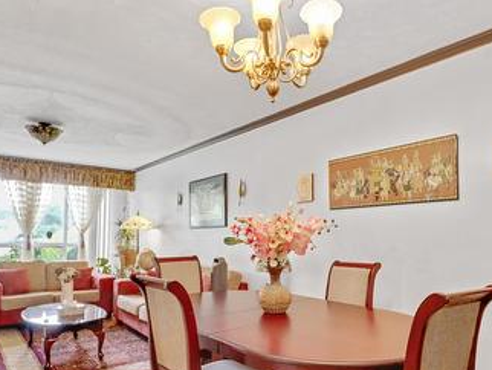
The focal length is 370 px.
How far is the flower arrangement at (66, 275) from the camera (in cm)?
384.6
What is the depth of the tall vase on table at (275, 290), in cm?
197.5
